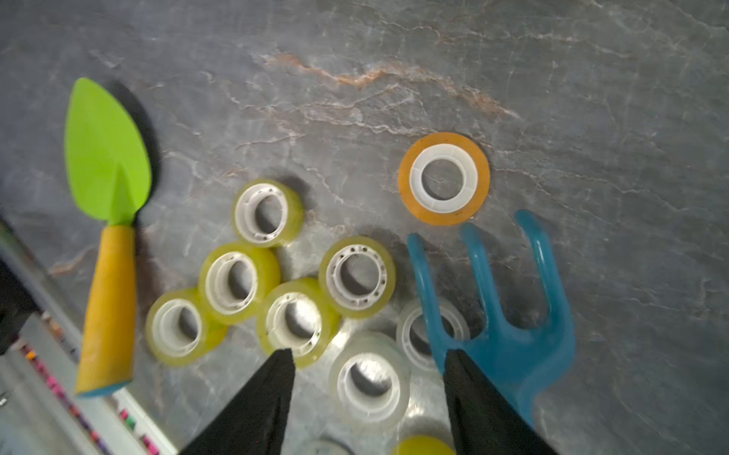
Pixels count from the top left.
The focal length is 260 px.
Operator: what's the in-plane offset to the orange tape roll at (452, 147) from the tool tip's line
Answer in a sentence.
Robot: It needs 0.051 m to the right and 0.056 m up.
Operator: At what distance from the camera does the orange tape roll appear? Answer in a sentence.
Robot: That's 0.156 m.
